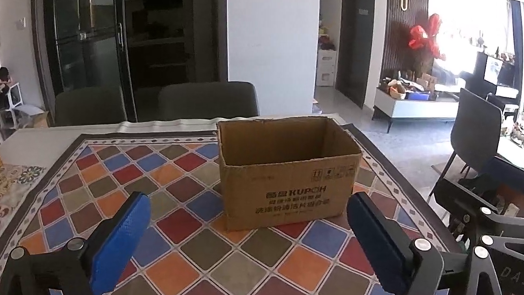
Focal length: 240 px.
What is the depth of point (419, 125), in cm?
245.7
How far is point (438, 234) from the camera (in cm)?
34.1
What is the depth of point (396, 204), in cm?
44.0
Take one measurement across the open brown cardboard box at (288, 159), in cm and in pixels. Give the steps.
Actual size ≈ 20.4 cm
Opposite edges: (286, 118), (293, 223)
Size in pixels = √((293 − 286)² + (223 − 118)²) = 105 px
